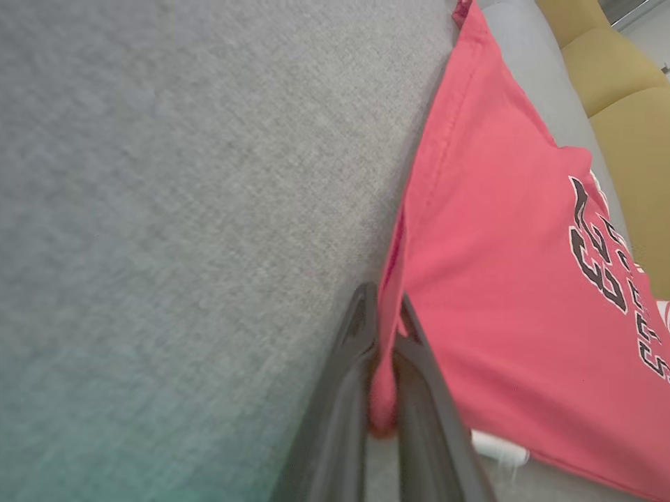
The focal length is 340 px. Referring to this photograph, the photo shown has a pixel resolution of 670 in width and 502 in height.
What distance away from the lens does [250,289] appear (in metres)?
0.085

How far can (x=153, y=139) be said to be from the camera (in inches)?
3.29

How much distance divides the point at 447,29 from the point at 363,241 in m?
0.206

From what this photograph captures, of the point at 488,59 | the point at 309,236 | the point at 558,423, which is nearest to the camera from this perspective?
the point at 309,236

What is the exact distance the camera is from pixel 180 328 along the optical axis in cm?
7.5

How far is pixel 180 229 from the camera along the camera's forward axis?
0.081 metres

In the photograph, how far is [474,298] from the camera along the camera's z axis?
12.6 centimetres

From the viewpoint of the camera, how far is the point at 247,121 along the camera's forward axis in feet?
0.324

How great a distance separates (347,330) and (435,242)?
0.056 metres

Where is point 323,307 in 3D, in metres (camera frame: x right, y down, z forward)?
(-0.003, 0.015, 0.093)

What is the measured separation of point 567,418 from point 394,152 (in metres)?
0.127

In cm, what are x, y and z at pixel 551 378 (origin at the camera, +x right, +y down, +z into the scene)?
(8.8, 5.2, 12.8)

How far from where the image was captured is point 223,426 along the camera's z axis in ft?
0.240

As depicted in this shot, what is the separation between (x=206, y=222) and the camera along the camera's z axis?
0.276 feet

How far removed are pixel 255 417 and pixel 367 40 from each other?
150mm

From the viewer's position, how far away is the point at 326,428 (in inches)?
2.37

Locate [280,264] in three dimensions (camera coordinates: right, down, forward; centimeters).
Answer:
(-1.4, 0.4, 9.0)

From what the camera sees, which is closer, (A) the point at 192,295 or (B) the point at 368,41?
(A) the point at 192,295

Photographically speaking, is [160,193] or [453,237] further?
[453,237]

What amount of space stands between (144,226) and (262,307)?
30 millimetres

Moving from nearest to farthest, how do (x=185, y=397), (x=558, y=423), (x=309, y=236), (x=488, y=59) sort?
(x=185, y=397) < (x=309, y=236) < (x=558, y=423) < (x=488, y=59)

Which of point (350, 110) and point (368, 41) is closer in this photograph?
point (350, 110)

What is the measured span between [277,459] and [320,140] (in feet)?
0.295
